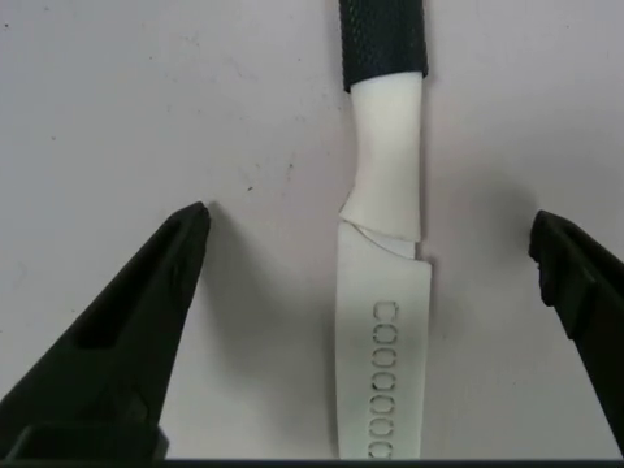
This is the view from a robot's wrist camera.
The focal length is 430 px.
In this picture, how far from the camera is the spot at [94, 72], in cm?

12.6 centimetres

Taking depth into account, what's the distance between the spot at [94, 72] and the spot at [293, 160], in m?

0.062 metres

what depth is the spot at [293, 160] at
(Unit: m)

0.127 metres

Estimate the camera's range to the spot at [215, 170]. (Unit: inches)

5.1 inches

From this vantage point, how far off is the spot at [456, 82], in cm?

12.1 centimetres

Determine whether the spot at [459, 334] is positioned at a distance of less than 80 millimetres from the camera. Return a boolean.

false

